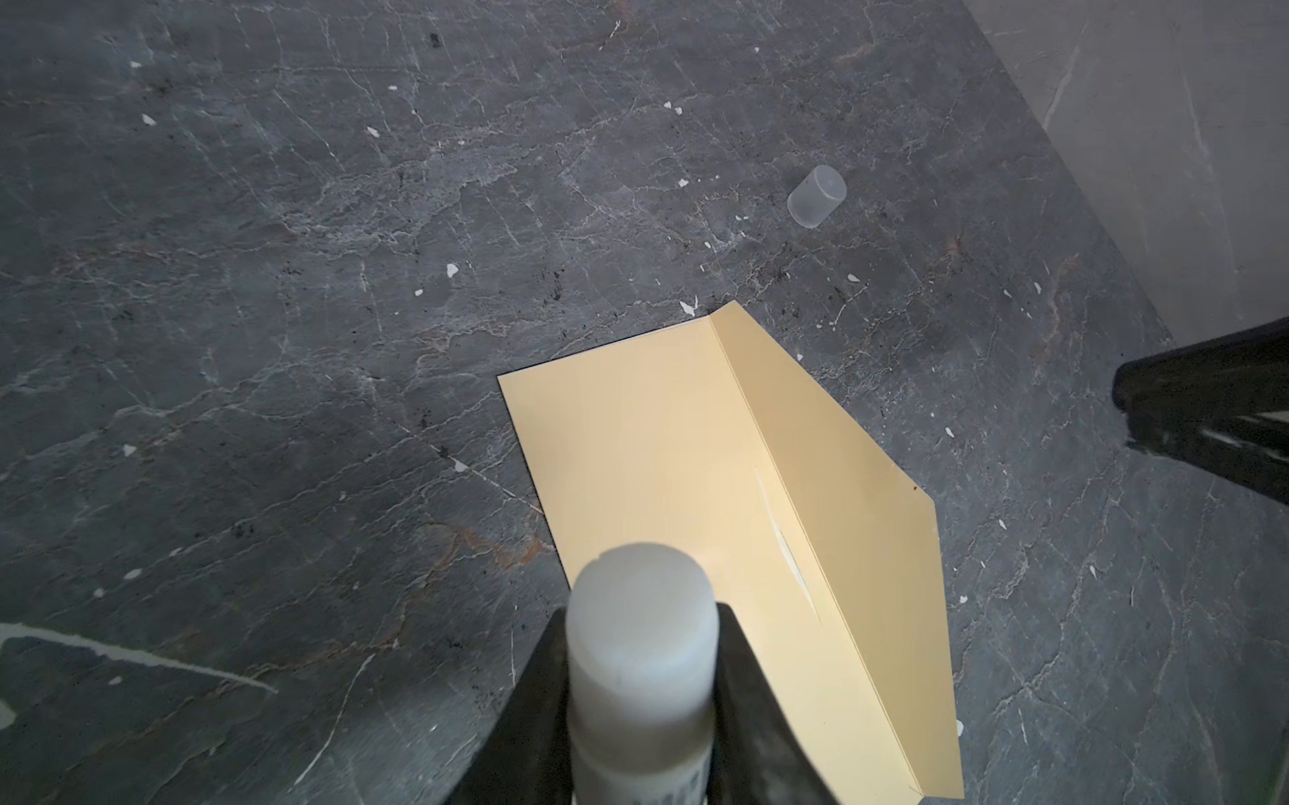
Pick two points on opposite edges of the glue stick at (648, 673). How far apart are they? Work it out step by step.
Real span ≈ 2.2 cm
Edges: (568, 673), (715, 673)
Apparent span = 715 - 568 = 147 px
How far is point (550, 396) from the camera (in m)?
0.188
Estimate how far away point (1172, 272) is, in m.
0.465
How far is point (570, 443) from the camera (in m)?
0.185
